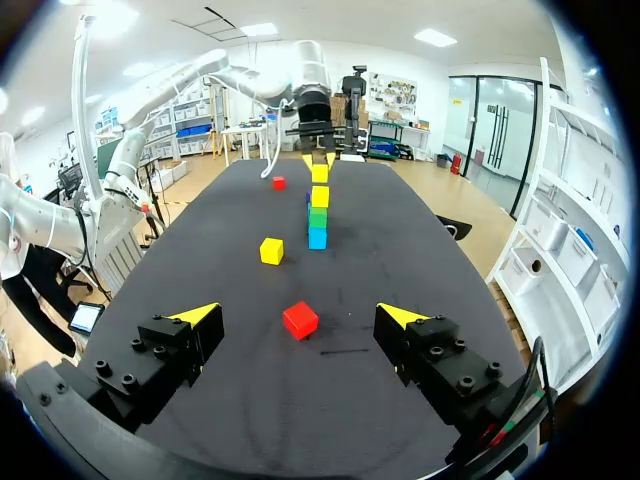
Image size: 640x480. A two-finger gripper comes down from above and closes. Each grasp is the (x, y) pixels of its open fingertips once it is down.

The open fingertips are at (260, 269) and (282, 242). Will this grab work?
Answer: Yes

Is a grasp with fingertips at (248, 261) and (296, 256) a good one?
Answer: Yes

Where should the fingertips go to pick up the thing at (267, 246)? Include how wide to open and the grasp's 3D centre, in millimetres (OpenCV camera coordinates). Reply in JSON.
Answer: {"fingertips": [[258, 252], [287, 258]], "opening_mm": 52, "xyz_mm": [-56, 38, 352]}

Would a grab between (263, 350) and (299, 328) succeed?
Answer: No

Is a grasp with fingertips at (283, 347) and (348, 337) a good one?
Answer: No

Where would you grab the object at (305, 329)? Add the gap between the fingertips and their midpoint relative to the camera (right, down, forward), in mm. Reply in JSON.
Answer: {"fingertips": [[269, 334], [329, 313]], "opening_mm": 81, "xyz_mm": [-7, 114, 245]}

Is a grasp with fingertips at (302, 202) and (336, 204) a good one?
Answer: Yes

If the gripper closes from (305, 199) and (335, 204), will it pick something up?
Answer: Yes

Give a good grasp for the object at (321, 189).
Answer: [[307, 205], [331, 206]]

